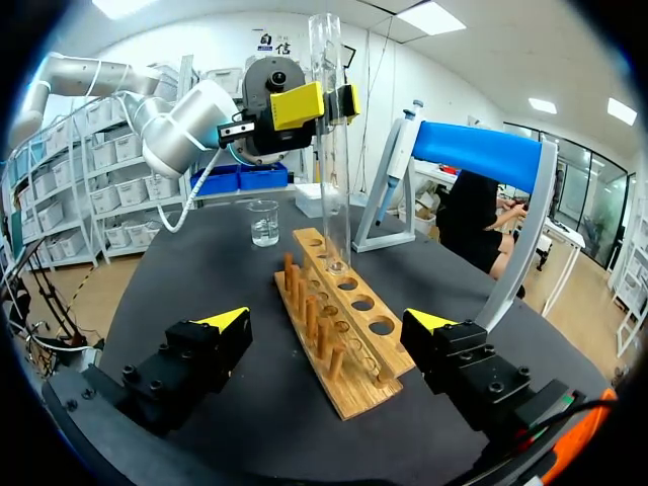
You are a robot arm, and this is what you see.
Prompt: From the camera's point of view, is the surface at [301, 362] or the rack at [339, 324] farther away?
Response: Probably the rack at [339, 324].

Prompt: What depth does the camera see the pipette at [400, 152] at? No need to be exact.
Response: Estimated at 31 cm.

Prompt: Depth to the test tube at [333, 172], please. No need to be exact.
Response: 14 cm, roughly.

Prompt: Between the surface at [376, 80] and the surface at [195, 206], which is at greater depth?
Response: My answer is the surface at [376, 80].

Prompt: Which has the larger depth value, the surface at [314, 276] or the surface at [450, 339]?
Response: The surface at [314, 276], I'd say.

